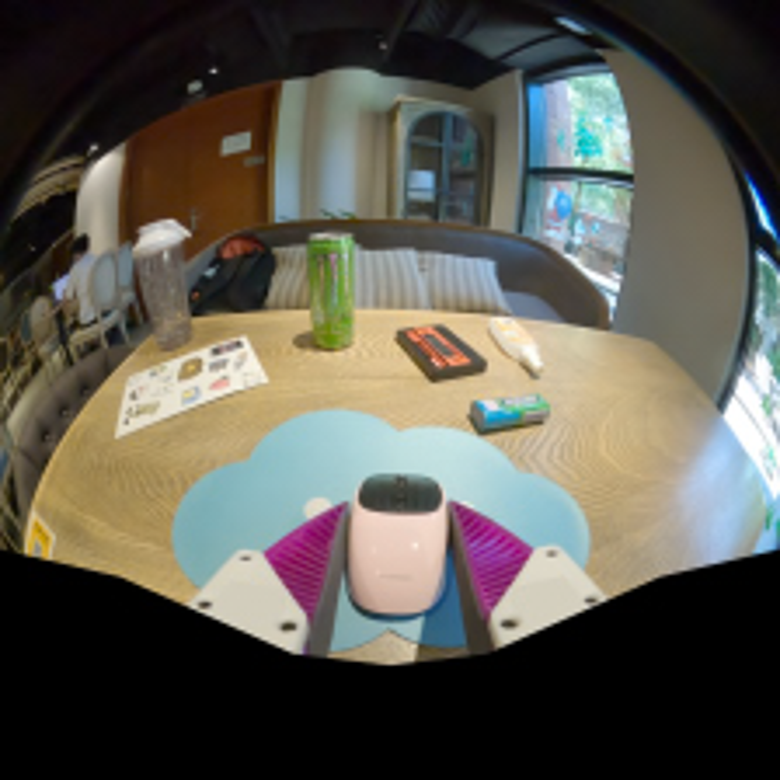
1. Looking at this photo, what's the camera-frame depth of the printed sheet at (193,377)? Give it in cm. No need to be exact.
about 34 cm
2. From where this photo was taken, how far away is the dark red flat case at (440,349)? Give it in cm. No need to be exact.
about 39 cm
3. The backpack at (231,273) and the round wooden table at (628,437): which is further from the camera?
the backpack
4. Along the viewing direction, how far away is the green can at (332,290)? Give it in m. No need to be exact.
about 0.36 m
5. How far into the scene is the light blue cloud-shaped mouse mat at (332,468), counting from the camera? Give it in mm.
about 241 mm
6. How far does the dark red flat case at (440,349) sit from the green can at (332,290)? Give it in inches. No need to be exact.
about 6 in
